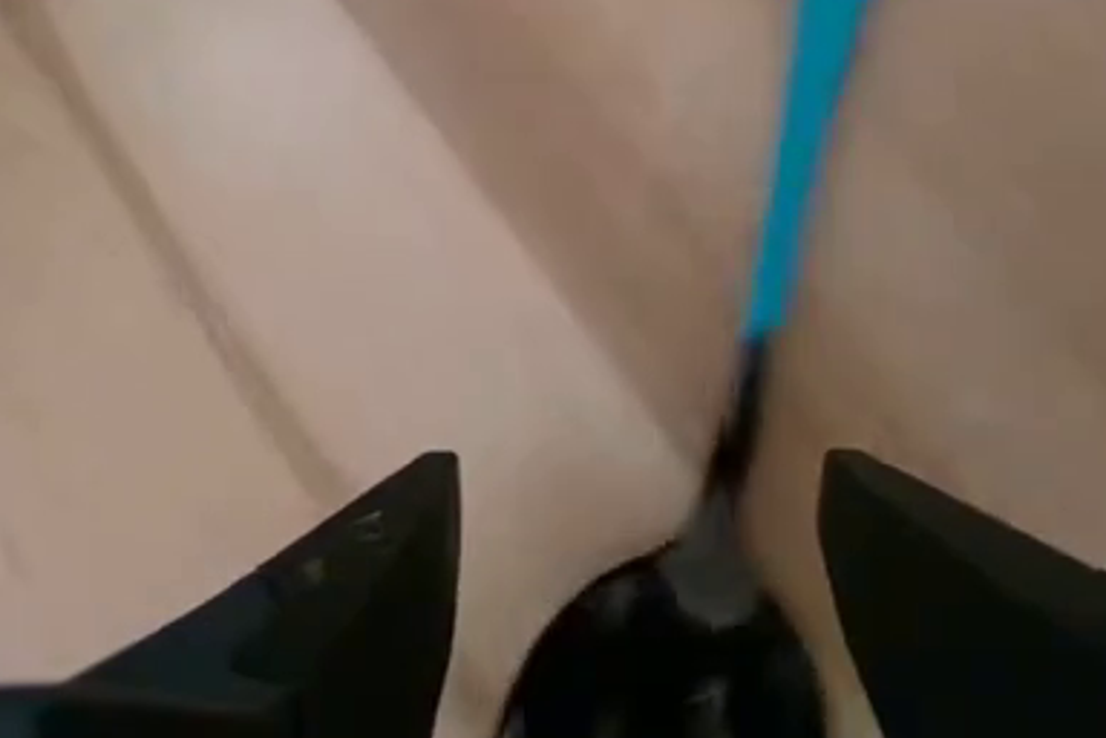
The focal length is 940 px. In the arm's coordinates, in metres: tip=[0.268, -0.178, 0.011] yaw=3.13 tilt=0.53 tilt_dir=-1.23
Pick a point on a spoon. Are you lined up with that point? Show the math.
Spoon: at (738, 482)
Where the gripper would land: (656, 505)
Offset right in the image ≈ 0.011 m
Offset up in the image ≈ 0.003 m
Image right, in the arm's axes = (cos(yaw), sin(yaw)) = (cos(3.13), sin(3.13)) = (-1.000, 0.012)
Image up, in the arm's axes = (-sin(yaw), cos(yaw)) = (-0.012, -1.000)
Move = offset right · image right + offset up · image up = 0.011 · (-1.000, 0.012) + 0.003 · (-0.012, -1.000) = (-0.011, -0.003) m
Goal = tip + move = (0.268, -0.178) + (-0.011, -0.003) = (0.257, -0.181) m
Distance to move = √((-0.011)² + (-0.003)²) = 0.011 m
Lined up (within 0.02 m)? 0.011 < 0.02, so yes
